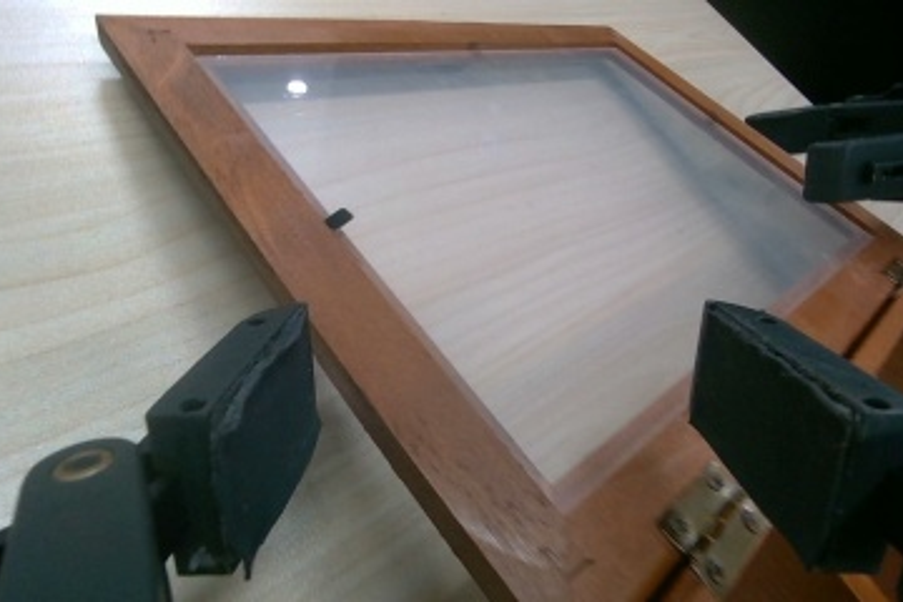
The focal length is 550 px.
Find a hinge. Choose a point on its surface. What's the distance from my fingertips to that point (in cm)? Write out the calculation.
Where the fingertips would meet: at (498, 337), depth ≈ 11.4 cm
Hinge: at (716, 525), depth ≈ 10.3 cm
Forward = object depth - fingertip depth = 10.3 - 11.4 = -1.1 cm
Right of the fingertips ≈ 4.1 cm
Down from the fingertips ≈ 3.5 cm
Total distance = √(forward² + right² + down²) = √((-1.1)² + 4.1² + 3.5²) = 5.5 cm
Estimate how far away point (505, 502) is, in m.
0.096
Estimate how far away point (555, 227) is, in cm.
20.7
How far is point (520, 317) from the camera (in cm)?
17.2
